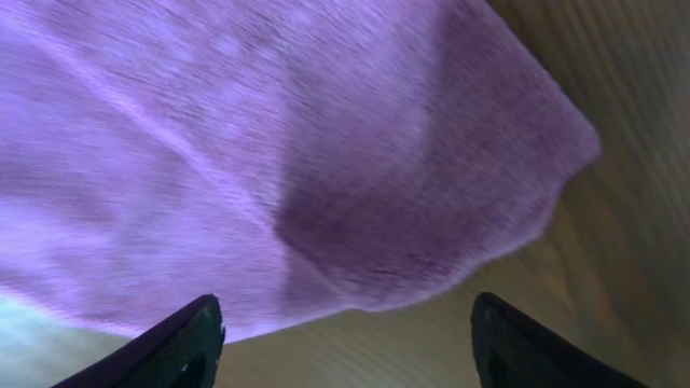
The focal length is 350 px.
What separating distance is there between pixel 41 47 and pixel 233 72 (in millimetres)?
60

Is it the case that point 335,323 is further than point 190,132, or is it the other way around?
point 335,323

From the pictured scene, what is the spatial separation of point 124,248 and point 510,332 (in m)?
0.135

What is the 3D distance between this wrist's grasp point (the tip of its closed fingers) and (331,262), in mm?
62

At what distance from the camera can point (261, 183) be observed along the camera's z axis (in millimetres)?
140

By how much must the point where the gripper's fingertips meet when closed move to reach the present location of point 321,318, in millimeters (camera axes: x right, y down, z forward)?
(-9, 24, 68)

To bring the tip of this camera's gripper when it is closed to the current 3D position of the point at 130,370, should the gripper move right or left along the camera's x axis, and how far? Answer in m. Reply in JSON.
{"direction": "left", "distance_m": 0.035}

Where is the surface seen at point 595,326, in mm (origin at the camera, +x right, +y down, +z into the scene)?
(153, 81, 209)

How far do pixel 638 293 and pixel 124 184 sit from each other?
281 millimetres

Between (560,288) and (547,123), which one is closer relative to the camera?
(547,123)

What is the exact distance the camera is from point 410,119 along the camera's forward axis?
148 mm

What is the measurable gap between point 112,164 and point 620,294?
0.272 metres

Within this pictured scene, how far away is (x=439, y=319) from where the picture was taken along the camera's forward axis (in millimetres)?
179

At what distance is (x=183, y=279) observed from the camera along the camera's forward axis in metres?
0.143

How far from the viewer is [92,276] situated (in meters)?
0.134

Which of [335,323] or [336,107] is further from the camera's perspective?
[335,323]

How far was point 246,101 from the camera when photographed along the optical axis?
0.430 ft

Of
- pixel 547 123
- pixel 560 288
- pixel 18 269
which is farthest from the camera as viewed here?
pixel 560 288

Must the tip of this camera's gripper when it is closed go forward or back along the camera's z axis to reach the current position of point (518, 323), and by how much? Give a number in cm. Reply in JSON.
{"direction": "back", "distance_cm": 2.2}

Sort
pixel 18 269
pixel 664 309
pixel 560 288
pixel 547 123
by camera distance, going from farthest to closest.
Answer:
pixel 664 309 > pixel 560 288 > pixel 547 123 > pixel 18 269

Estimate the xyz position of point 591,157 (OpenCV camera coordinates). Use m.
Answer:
(0.127, -0.018, 0.177)

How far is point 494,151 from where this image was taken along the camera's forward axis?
162mm

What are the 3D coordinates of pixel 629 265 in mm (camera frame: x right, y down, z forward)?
(168, 43, 203)

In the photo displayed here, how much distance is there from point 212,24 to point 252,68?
19 mm

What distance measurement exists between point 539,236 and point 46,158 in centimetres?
21.8

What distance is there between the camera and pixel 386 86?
14.2cm

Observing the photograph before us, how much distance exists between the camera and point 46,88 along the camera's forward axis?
0.380 feet
